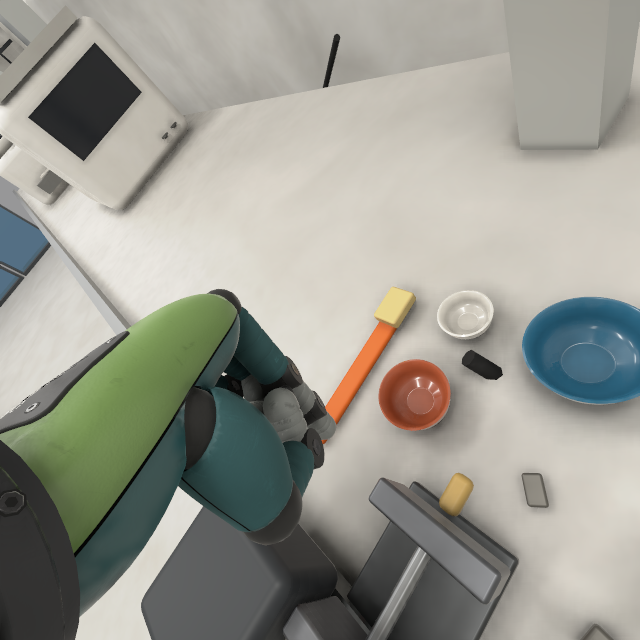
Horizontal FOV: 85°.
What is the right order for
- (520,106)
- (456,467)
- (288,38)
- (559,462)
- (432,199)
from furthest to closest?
(288,38)
(432,199)
(520,106)
(456,467)
(559,462)

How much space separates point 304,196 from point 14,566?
2.687ft

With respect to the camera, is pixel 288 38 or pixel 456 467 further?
pixel 288 38

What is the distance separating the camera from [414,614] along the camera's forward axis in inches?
12.55

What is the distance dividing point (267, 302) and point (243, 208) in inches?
14.75

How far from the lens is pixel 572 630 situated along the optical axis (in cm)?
28.3

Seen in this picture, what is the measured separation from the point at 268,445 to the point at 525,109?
58.6cm

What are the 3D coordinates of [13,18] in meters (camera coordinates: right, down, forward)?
(-1.174, -1.154, 1.322)

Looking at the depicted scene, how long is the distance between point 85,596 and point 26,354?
511.1 cm

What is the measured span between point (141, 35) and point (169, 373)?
398.3 centimetres

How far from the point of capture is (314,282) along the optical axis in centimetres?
64.5

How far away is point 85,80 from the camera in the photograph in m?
1.25

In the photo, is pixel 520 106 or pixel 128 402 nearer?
pixel 128 402

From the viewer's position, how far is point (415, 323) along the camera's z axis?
19.38 inches

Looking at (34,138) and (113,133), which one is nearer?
(34,138)

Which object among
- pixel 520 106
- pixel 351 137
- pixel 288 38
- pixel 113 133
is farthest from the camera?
pixel 288 38

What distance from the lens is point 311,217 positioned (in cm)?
74.8

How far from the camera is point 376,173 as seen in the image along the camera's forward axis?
70.1cm

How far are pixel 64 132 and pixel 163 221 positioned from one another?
20.50 inches

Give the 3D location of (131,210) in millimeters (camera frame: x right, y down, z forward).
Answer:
(-794, -461, 1454)

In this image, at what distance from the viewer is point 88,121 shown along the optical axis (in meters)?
1.29

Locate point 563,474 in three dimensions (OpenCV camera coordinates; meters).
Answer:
(0.234, 0.148, 0.331)

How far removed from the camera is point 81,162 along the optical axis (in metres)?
1.32
